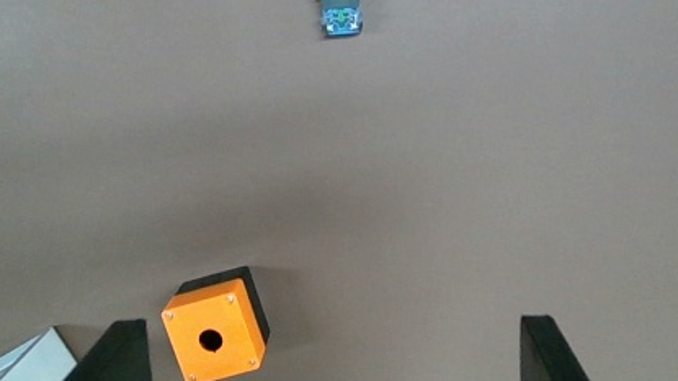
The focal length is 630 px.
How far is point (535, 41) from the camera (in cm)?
59.7
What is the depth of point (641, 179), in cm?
61.5
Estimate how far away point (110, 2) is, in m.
0.594
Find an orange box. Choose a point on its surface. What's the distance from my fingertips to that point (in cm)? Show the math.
Where the fingertips would meet: pixel (334, 329), depth ≈ 16.4 cm
Orange box: pixel (214, 321), depth ≈ 57.3 cm
Ahead = object depth − fingertip depth = 57.3 − 16.4 = 40.9 cm
Right of the fingertips ≈ -13.6 cm
Down from the fingertips ≈ 14.2 cm
Total distance = √(ahead² + right² + down²) = √(40.9² + (-13.6)² + 14.2²) = 45.4 cm
